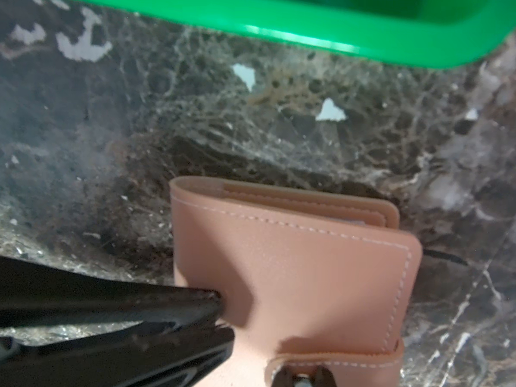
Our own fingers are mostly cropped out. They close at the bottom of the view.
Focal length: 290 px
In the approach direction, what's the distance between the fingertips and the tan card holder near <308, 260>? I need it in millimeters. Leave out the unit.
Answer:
10
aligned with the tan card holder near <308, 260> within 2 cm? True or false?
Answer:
false
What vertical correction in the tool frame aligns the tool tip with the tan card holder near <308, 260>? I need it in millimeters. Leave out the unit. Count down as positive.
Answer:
-39
